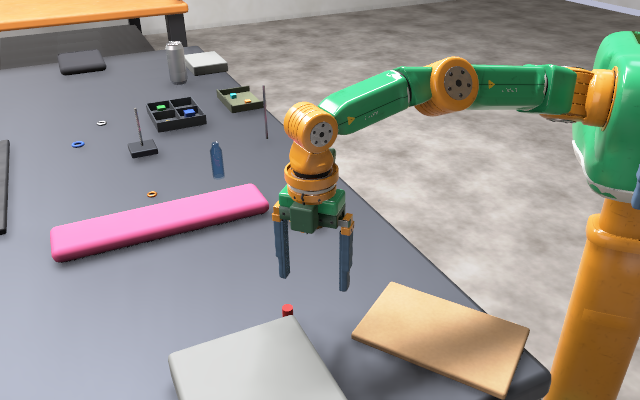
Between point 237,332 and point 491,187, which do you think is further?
point 491,187

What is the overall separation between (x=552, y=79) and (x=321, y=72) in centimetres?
402.4

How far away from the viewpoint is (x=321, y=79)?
452.6 centimetres

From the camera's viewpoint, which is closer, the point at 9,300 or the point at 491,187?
the point at 9,300

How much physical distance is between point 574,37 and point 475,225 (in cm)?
391.8

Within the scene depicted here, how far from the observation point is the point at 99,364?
2.506 ft

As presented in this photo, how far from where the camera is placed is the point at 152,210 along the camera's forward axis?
1.063m

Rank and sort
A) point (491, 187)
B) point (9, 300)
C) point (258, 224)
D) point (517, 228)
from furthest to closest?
point (491, 187) → point (517, 228) → point (258, 224) → point (9, 300)

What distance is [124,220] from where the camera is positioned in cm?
103.3

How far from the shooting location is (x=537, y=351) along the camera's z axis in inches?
75.59

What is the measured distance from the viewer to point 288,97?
4165 millimetres

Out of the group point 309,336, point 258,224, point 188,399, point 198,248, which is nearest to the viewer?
point 188,399

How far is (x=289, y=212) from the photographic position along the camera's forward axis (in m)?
0.733

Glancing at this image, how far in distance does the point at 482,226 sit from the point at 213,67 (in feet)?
4.774

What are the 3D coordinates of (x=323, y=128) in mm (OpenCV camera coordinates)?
(4, -85, 660)

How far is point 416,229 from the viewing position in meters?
2.591

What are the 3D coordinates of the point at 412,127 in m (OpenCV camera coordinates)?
(0.607, -0.475, 3.642)

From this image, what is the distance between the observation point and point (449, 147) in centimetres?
336.8

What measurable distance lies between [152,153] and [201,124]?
0.661 ft

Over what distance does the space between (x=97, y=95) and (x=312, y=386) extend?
1.363 metres

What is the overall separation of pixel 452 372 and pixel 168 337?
1.321ft

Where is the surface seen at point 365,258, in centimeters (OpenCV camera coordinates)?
(7.9, 10.2, 96.9)

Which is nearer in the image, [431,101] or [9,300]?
[431,101]
